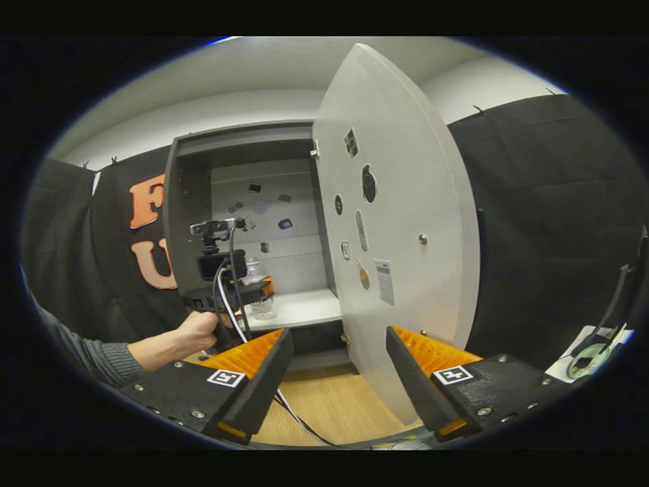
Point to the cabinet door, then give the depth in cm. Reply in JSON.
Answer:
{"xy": [395, 230], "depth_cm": 20.5}

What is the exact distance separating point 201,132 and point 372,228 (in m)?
0.536

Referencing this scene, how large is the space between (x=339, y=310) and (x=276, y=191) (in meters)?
0.538

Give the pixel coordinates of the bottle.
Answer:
(266, 311)

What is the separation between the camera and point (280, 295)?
758mm

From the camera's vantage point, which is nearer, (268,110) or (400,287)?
(400,287)

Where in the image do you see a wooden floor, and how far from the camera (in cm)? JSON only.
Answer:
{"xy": [334, 405], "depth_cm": 48.3}

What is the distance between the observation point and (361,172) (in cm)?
25.7

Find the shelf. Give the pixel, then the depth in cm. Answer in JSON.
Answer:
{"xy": [297, 307], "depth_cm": 62.6}

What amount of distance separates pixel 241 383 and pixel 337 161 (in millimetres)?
354

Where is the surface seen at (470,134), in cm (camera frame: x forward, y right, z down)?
(88.1, 83.0, -72.8)

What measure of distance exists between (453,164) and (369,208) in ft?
0.478

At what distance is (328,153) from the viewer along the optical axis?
0.378 metres

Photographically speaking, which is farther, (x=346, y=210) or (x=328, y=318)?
(x=328, y=318)

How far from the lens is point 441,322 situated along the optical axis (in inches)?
5.79

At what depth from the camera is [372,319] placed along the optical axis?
12.24 inches

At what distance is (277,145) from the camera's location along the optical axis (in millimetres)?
555

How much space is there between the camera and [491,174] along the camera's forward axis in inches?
32.52

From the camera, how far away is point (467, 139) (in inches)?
35.95

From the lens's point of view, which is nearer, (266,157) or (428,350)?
(428,350)

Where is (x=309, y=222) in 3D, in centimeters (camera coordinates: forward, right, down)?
(81.0, -5.6, -9.2)
